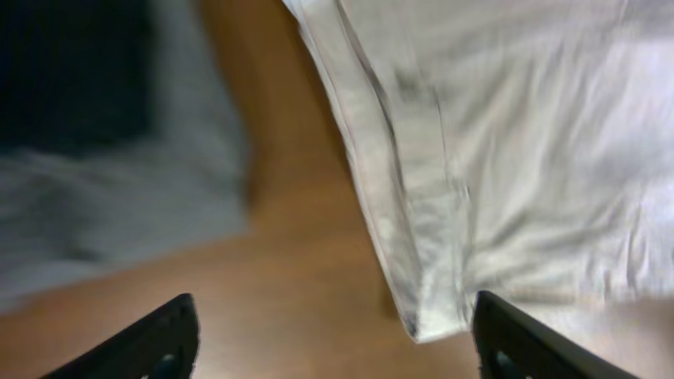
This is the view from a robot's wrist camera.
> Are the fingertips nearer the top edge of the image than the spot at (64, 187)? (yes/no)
No
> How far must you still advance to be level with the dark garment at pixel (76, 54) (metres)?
0.157 m
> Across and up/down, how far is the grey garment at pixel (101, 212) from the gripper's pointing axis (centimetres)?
17.4 cm to the left / 5.2 cm down
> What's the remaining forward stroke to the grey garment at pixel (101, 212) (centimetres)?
14.6 cm
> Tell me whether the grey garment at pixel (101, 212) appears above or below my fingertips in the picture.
Above
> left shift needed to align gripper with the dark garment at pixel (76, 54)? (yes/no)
Yes
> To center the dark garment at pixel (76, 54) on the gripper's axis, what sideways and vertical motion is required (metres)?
0.163 m to the left / 0.055 m up
